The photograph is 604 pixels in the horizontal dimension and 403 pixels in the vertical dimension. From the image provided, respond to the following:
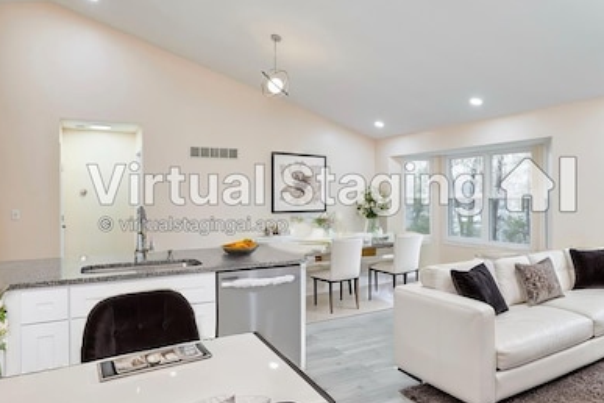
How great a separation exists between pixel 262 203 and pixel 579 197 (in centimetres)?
408

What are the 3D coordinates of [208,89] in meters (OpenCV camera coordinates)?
(-1.26, -1.54, 6.25)

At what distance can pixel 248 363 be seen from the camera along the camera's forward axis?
5.34ft

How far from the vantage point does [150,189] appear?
5890mm

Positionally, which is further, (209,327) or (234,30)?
(234,30)

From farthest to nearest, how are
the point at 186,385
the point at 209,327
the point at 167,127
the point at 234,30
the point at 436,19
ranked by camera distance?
the point at 167,127, the point at 234,30, the point at 436,19, the point at 209,327, the point at 186,385

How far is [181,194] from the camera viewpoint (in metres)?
6.08

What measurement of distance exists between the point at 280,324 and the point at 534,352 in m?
1.73

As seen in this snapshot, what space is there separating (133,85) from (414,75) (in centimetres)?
353

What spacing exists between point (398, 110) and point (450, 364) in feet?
12.8

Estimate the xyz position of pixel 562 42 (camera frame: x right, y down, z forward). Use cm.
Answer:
(224, -135, 363)

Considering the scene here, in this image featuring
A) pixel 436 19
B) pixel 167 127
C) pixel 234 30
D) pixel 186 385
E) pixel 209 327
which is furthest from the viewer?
pixel 167 127

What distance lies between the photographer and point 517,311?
3.35 meters

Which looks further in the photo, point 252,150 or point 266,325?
point 252,150

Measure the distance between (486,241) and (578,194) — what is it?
5.36 feet

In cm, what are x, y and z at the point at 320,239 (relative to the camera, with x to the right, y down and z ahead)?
(28, 52, 606)

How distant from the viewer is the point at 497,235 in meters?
6.00

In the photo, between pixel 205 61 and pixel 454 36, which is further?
pixel 205 61

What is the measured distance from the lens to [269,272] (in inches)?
124

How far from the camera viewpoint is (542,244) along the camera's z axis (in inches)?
208

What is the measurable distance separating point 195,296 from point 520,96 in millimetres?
4005

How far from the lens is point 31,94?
5402 mm

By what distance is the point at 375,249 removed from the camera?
599 centimetres
